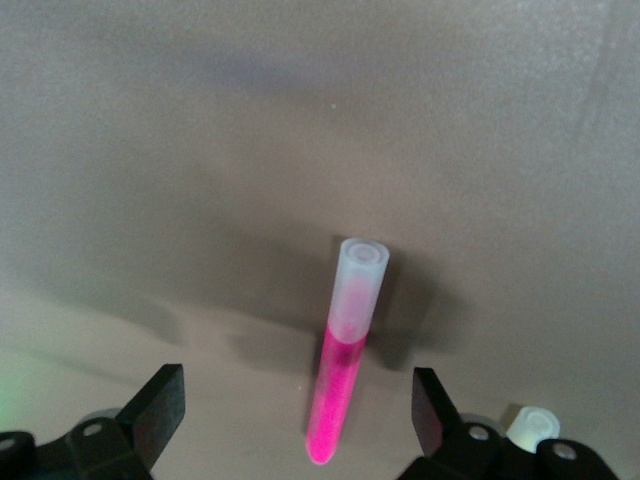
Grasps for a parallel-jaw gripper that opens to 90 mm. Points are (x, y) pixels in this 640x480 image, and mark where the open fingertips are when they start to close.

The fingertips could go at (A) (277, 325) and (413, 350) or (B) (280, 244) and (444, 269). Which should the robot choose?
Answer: A

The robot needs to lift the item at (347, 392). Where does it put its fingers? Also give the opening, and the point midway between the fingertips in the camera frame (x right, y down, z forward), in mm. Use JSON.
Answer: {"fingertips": [[293, 358], [383, 376]], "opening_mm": 38, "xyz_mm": [6, 52, 163]}

